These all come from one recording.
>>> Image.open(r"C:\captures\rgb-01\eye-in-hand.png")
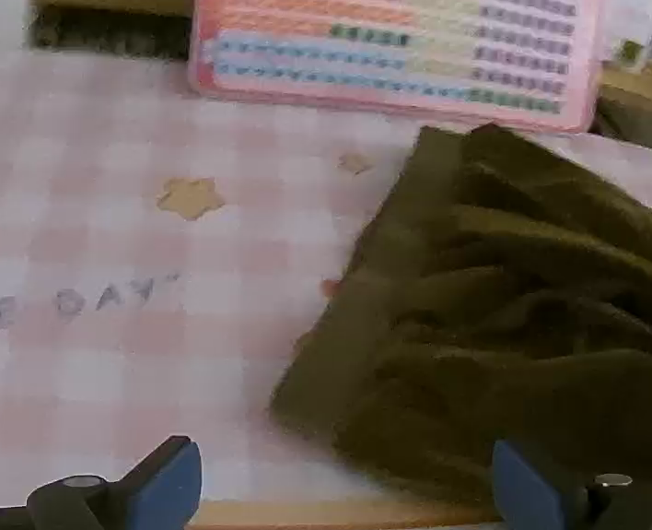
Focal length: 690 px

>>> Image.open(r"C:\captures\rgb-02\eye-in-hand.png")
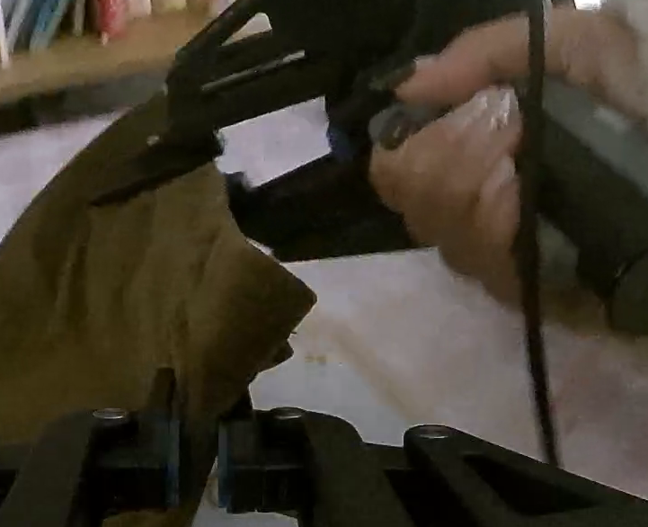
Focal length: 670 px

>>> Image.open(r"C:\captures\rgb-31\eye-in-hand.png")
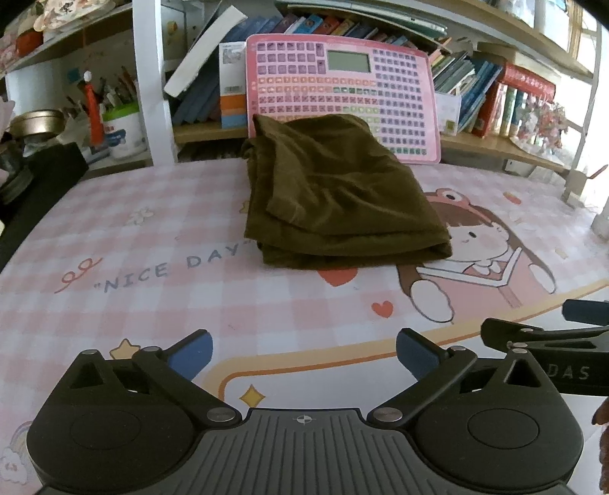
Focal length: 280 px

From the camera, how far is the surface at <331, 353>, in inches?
6.9 inches
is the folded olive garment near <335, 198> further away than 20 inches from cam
No
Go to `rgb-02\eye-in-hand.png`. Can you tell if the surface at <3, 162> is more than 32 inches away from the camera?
No
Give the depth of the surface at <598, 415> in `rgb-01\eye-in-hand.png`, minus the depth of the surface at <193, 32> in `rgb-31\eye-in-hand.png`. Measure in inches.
-6.7 inches
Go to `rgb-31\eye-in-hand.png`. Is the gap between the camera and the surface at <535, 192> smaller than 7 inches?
No
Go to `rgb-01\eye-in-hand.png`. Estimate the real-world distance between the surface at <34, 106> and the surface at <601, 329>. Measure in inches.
13.7 inches
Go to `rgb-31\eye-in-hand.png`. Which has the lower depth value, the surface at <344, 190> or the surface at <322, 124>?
The surface at <344, 190>
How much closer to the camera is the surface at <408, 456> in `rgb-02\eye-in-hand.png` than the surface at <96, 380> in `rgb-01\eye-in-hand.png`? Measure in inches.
6.9 inches
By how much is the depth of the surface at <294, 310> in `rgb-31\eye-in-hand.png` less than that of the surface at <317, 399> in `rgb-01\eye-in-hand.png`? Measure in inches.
3.3 inches
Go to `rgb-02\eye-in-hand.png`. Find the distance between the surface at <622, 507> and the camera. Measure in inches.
2.9 inches
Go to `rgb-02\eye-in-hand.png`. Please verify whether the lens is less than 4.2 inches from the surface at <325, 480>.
Yes
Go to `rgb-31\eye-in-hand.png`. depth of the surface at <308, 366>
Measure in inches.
6.6 inches
